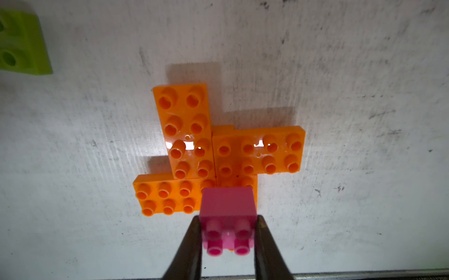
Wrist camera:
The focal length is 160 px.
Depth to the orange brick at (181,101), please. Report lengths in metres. 0.097 metres, roughly.
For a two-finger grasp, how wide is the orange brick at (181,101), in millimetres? 30 millimetres or so.
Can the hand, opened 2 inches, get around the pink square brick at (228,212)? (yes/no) yes
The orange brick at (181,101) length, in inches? Probably 2.4 inches.
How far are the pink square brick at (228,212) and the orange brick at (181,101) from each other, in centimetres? Close to 6.8 centimetres.
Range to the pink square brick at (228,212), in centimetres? 9.3 centimetres, roughly.
